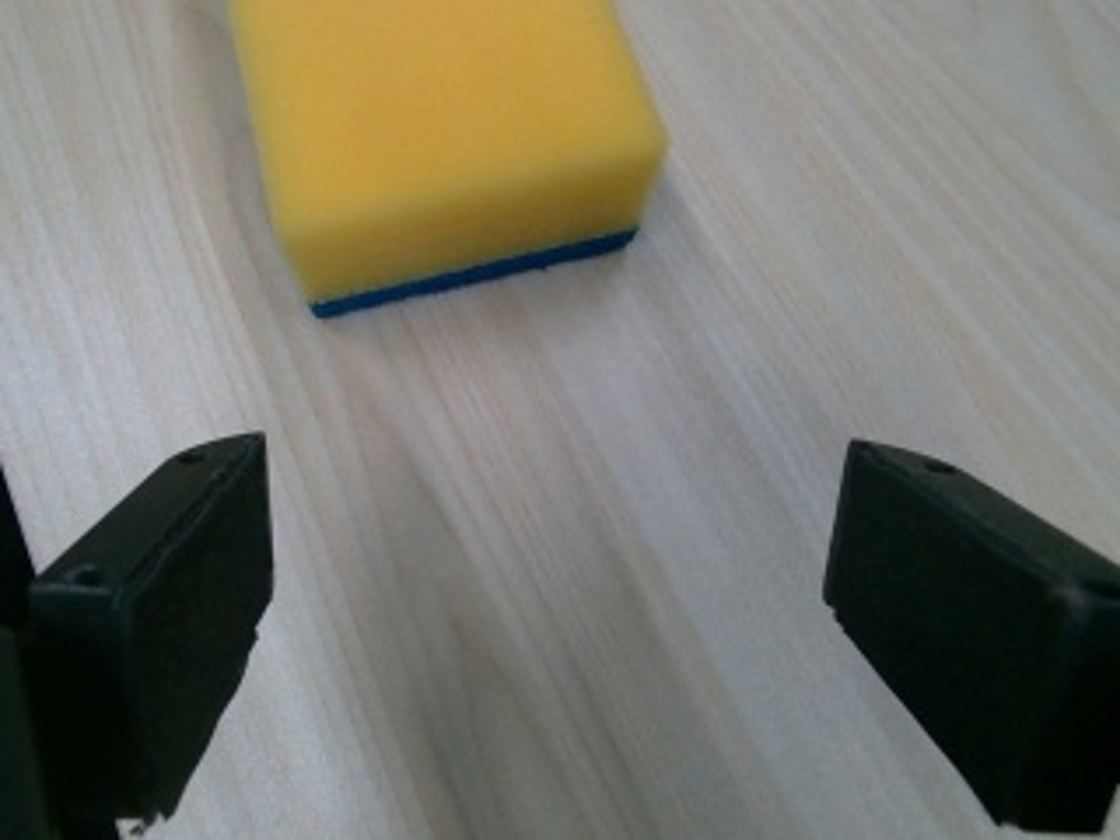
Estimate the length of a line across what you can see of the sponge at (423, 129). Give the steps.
Physical size: about 6.8 cm
Endpoints: (262, 162), (647, 85)
Size in the image = sqrt((647 - 262)^2 + (162 - 85)^2) = 393 px
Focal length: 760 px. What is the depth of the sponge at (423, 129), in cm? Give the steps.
Distance from the camera = focal length * physical size / size in the image = 760 * 6.8 / 393 = 13.2 cm
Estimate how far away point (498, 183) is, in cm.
12.9
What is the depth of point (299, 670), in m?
0.14
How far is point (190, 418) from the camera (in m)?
0.15
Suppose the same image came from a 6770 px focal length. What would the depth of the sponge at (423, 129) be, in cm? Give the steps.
Distance from the camera = focal length * physical size / size in the image = 6770 * 6.8 / 393 = 117.1 cm
